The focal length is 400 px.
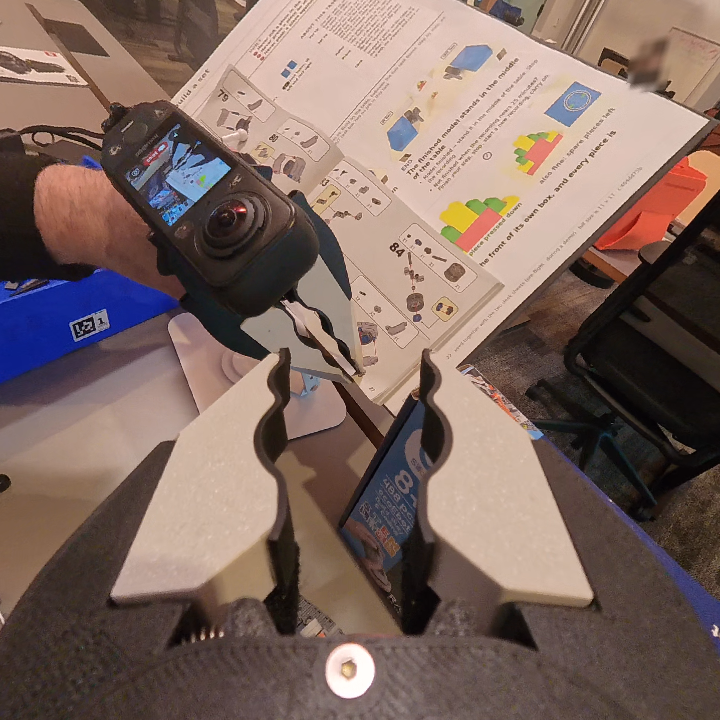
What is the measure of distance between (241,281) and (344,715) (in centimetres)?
12.5

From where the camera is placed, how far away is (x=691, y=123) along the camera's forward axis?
0.892 feet

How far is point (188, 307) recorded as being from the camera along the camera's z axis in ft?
0.721

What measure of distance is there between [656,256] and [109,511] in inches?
57.41

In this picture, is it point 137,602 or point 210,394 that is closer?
point 137,602

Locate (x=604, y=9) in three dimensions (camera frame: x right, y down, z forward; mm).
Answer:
(2998, -4284, 5428)

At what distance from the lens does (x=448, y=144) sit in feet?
1.112

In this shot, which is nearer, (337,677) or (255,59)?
(337,677)

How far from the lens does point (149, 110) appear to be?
0.608 feet

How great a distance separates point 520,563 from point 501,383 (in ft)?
6.371

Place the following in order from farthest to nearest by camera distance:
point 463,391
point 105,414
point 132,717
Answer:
point 105,414, point 463,391, point 132,717

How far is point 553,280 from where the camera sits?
0.894 feet

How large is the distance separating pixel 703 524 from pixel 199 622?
2218 mm

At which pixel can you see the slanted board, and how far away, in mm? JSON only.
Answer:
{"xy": [446, 67], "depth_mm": 360}

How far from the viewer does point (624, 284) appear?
1220 millimetres

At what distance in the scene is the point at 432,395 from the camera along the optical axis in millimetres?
108

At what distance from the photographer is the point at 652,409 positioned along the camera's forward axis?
47.11 inches

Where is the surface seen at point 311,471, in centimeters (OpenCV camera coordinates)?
(-5.4, 12.5, 43.2)
